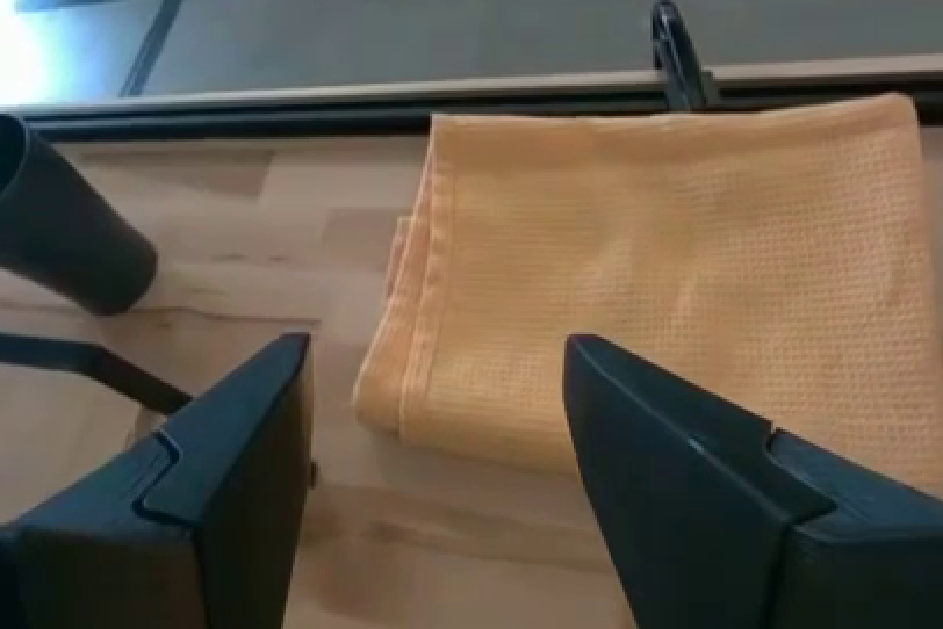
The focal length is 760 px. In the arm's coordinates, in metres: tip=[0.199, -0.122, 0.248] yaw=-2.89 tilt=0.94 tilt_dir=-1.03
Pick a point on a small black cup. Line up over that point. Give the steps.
Small black cup: at (5, 203)
Spot straight below the gripper: (633, 575)
Offset right in the image ≈ -0.279 m
Offset up in the image ≈ 0.175 m
Image right, in the arm's axes = (cos(yaw), sin(yaw)) = (cos(-2.89), sin(-2.89)) = (-0.969, -0.249)
Image up, in the arm's axes = (-sin(yaw), cos(yaw)) = (0.249, -0.969)
Move = offset right × image right + offset up × image up = -0.279 × (-0.969, -0.249) + 0.175 × (0.249, -0.969) = (0.314, -0.100) m
Target = tip + move = (0.199, -0.122) + (0.314, -0.100) = (0.513, -0.222) m
Length of the move = √(0.314² + (-0.100)²) = 0.330 m
Lined up before moving (within 0.02 m)? 0.330 ≥ 0.02, so no
